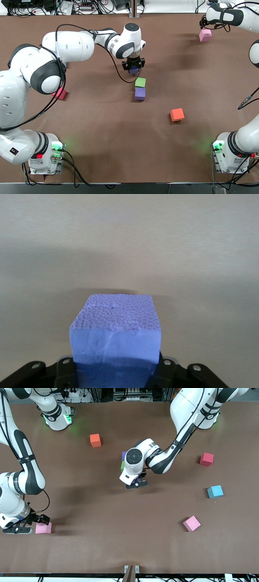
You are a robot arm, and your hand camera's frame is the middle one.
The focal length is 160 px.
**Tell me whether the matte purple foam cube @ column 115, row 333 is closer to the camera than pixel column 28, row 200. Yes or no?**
yes

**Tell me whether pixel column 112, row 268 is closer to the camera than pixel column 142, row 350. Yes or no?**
no

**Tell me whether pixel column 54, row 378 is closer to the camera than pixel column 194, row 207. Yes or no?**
yes

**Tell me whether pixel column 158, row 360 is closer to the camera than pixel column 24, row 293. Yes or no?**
yes

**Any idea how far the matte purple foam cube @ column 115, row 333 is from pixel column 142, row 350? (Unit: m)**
Roughly 0.022 m in a straight line.

